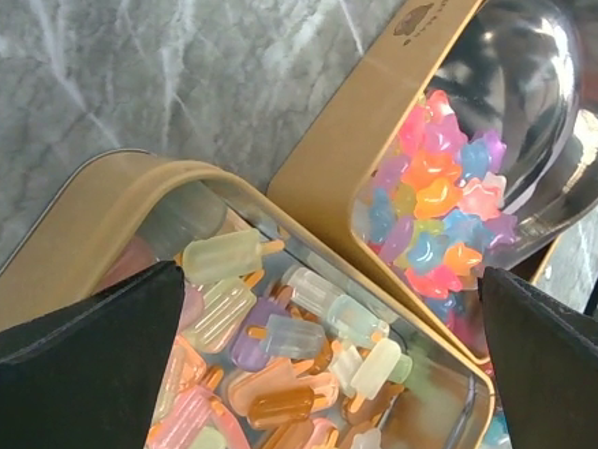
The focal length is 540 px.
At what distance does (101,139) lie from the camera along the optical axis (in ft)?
0.560

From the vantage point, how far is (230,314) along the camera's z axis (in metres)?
0.192

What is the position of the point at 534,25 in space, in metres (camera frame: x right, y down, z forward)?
(0.100, -0.084, 0.215)

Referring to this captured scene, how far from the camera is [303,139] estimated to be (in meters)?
0.210

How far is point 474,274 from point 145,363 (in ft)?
0.506

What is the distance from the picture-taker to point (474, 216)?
230 mm

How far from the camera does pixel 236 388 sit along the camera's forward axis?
20.3 centimetres

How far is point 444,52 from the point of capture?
18.4cm

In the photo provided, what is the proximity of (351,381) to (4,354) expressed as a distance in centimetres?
16.6

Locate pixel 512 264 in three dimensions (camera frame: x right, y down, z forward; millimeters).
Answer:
(96, 18, 233)

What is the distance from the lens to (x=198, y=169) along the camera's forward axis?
0.138m

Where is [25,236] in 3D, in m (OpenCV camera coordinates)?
(-0.080, 0.004, 0.164)

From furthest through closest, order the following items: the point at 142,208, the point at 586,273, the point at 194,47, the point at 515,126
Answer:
the point at 586,273, the point at 515,126, the point at 194,47, the point at 142,208

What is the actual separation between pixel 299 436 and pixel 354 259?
0.287 ft

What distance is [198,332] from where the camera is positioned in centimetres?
18.7

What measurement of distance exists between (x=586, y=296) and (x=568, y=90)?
220 mm

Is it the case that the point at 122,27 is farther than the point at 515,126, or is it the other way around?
the point at 515,126

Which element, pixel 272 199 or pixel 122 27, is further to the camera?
pixel 272 199

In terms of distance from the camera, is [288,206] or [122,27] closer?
[122,27]

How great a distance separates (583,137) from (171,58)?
17.5 centimetres

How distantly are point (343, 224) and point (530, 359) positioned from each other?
3.23 inches

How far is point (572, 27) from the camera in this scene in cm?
21.4

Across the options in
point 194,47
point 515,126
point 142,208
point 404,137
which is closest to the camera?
point 142,208
